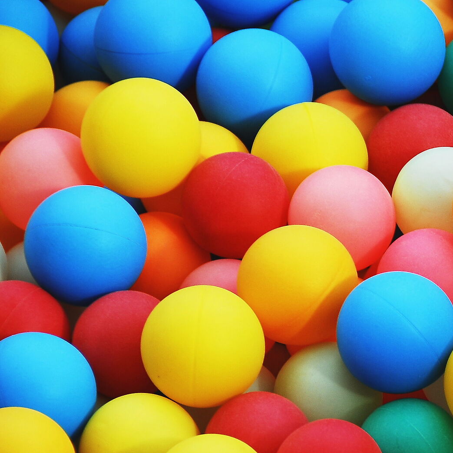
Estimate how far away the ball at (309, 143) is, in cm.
363.8
